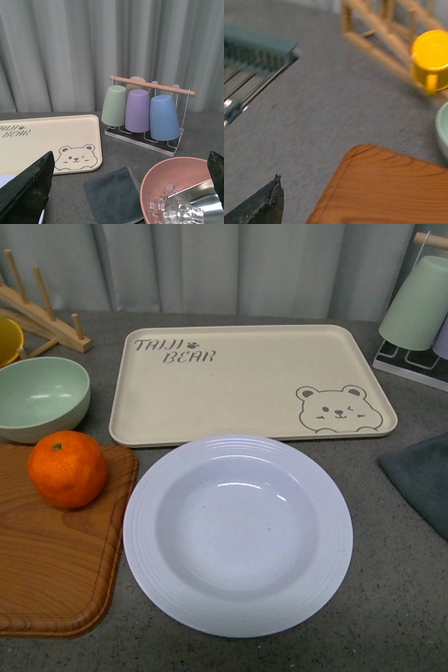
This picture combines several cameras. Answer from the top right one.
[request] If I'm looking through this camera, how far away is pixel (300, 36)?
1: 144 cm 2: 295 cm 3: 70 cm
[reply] 3
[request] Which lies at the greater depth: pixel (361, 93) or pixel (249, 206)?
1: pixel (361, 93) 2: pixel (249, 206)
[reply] 1
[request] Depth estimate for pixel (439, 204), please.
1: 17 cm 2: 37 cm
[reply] 2
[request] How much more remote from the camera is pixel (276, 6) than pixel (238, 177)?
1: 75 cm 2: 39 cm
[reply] 2
